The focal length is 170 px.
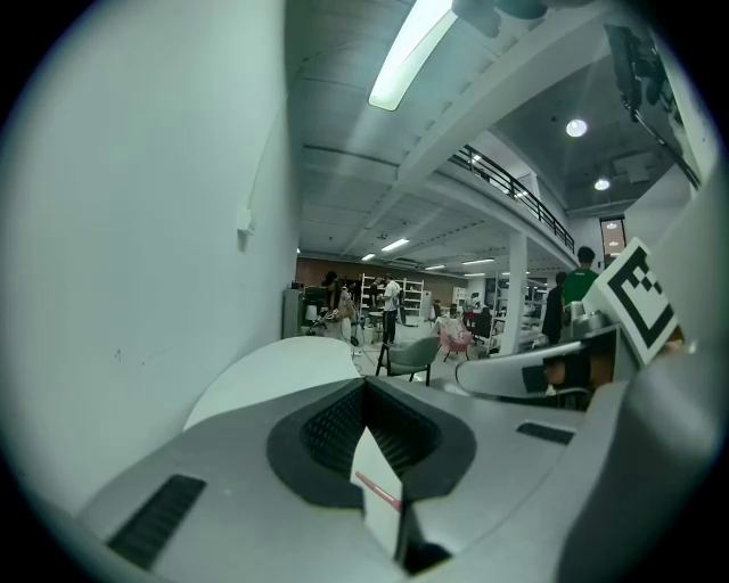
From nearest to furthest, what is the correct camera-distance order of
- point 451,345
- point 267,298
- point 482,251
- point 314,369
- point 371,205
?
point 314,369, point 267,298, point 371,205, point 451,345, point 482,251

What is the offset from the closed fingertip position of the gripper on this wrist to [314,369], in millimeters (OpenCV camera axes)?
(-205, 264, 571)

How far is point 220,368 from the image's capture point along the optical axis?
0.496 metres

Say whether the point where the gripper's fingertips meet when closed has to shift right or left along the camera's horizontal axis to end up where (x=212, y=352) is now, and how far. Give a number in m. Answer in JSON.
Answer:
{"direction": "left", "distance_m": 0.502}

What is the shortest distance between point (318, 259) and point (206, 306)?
184.77 inches

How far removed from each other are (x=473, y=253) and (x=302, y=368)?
5.412 metres

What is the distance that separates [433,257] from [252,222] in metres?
5.277

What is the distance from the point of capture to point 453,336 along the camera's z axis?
11.478 feet

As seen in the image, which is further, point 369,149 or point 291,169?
point 369,149

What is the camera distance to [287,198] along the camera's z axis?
4.337 feet

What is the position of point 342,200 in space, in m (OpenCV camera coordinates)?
(-0.334, -1.608, 2.751)

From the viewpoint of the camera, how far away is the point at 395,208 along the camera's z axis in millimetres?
2941

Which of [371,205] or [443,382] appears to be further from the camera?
[371,205]

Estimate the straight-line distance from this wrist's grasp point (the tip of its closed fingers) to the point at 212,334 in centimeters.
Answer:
61.4

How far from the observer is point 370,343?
13.555ft

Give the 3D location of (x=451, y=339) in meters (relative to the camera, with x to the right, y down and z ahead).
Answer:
(1.940, 0.988, 3.426)

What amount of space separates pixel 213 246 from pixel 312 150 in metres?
1.784

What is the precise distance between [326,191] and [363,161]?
3.258ft

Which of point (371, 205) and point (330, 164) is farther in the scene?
point (371, 205)

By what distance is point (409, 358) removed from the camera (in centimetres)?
132.8

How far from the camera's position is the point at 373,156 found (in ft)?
5.380

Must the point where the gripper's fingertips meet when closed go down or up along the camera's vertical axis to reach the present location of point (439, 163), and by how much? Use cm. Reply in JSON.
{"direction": "up", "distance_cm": 130.8}

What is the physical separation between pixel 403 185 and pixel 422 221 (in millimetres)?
1697

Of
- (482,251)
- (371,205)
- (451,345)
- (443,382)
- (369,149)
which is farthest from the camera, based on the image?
(482,251)

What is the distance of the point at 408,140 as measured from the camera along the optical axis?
52.44 inches

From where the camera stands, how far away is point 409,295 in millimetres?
5128

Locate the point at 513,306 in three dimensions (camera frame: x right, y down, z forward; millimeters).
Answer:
(2767, 231, 2565)
